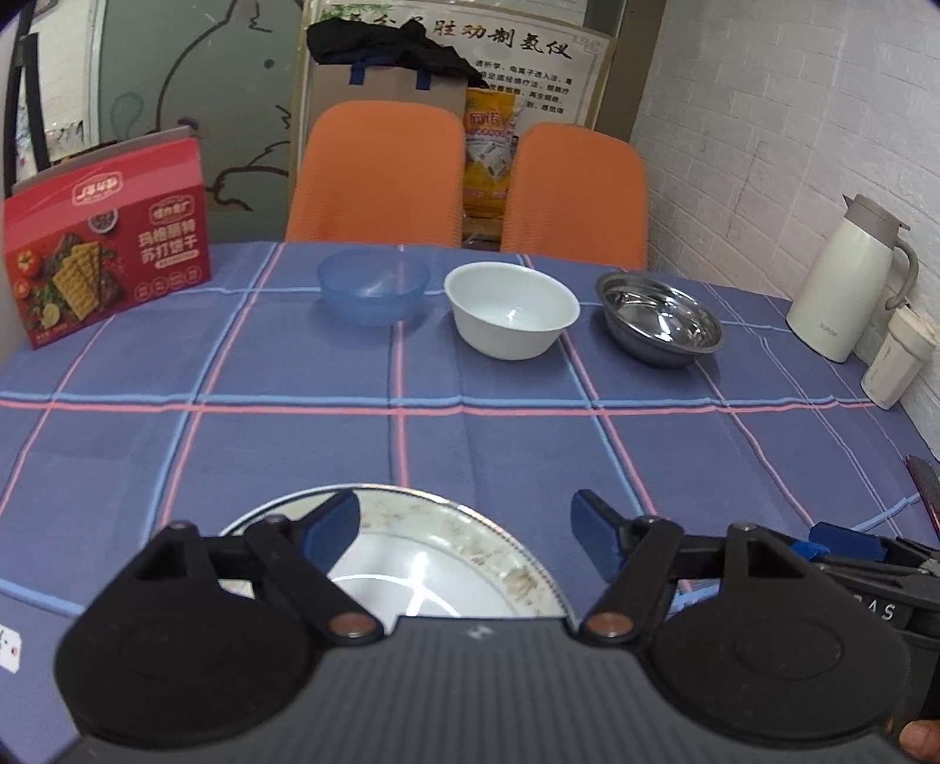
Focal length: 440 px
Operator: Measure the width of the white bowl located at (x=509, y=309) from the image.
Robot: 10.8 cm
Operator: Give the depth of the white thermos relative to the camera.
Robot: 46.4 cm
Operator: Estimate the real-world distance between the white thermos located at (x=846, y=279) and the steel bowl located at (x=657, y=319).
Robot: 36.0 cm
